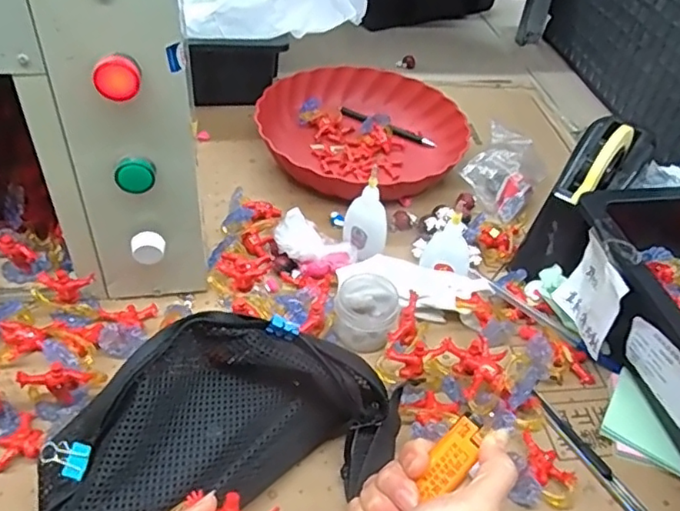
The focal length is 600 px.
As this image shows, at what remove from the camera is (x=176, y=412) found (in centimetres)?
36.8

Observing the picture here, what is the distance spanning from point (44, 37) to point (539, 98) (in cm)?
73.4

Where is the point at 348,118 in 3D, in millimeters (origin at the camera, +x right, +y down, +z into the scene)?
(12, -178, 783)

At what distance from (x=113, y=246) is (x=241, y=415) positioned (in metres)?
0.197

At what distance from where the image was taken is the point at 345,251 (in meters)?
0.570

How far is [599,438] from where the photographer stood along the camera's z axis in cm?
47.5

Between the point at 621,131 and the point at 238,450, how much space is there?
0.463m

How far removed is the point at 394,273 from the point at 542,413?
174 mm

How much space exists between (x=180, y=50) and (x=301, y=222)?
207 mm

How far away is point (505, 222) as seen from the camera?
0.664m

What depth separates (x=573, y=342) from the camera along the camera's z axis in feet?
1.754

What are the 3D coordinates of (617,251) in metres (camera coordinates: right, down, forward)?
(0.223, -0.003, 0.481)

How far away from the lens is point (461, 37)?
1.038 meters

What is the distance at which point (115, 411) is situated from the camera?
350mm

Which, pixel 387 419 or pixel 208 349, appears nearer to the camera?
pixel 208 349

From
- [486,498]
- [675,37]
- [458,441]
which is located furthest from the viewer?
[675,37]

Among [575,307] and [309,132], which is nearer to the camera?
[575,307]

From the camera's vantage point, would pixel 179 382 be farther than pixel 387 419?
No

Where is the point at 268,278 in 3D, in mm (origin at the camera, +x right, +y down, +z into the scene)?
(-67, 21, 565)

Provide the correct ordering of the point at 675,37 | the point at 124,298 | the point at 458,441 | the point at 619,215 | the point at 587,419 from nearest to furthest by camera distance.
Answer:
the point at 458,441 → the point at 587,419 → the point at 124,298 → the point at 619,215 → the point at 675,37

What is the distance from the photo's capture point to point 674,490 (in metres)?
0.446

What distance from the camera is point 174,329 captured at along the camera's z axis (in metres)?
0.364

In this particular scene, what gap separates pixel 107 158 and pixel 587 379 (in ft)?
1.406
